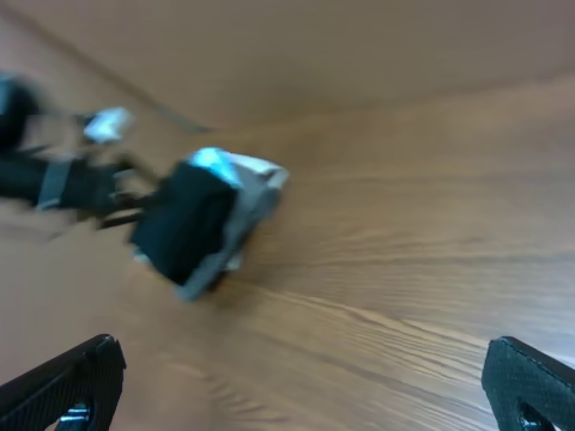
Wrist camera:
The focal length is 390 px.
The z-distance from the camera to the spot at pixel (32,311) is 86.8 cm.
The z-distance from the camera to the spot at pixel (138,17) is 70.2 cm.
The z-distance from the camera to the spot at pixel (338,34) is 58.1 cm.
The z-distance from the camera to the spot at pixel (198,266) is 70.8 cm.
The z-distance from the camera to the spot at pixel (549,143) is 47.9 cm.
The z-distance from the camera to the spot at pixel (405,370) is 45.8 cm.
